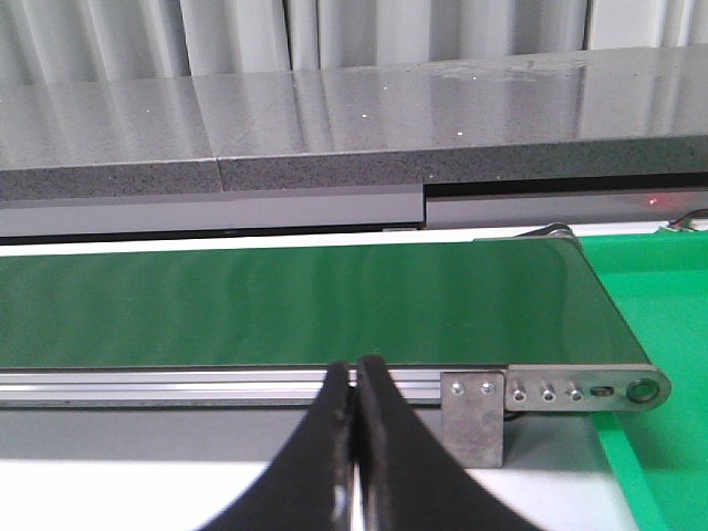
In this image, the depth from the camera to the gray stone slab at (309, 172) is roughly 57.7 cm.
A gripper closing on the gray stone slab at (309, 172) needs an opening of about 3.3 cm.
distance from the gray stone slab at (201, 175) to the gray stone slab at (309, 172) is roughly 11.9 cm
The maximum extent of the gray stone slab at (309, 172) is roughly 21.2 cm.
